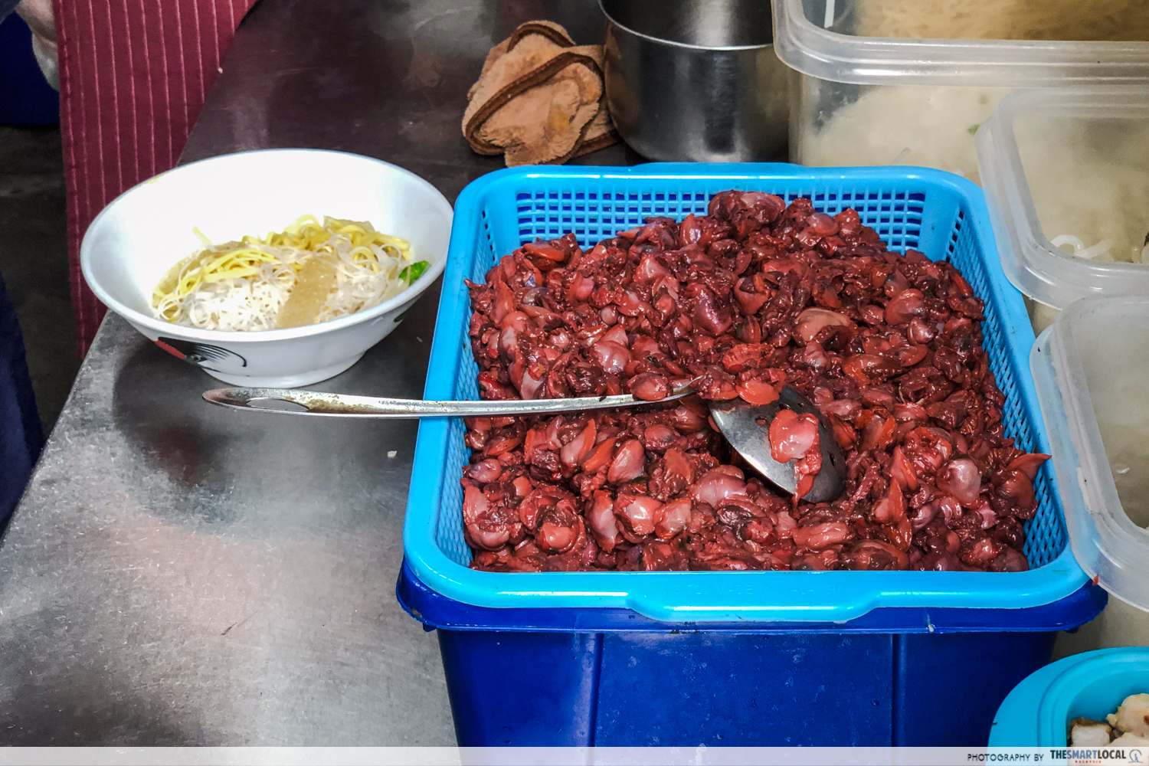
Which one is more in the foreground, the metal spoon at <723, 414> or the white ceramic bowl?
The metal spoon
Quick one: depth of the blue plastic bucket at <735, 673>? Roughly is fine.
Around 52 centimetres
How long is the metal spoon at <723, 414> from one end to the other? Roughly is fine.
Around 29 centimetres
